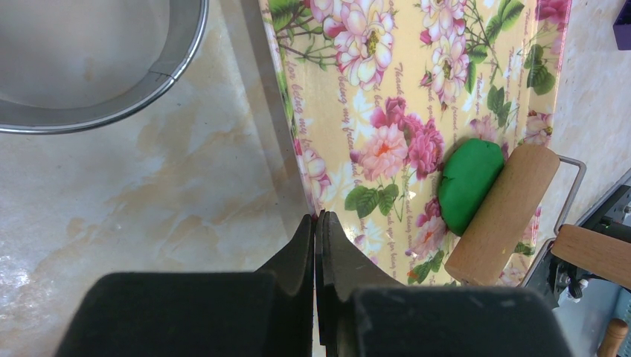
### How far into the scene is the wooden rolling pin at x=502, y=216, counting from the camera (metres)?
0.204m

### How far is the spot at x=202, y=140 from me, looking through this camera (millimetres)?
122mm

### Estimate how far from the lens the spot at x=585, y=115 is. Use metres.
0.316m

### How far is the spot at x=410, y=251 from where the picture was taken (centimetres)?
20.9cm

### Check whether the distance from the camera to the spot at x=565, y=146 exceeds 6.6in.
yes

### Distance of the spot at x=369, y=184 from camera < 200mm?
yes

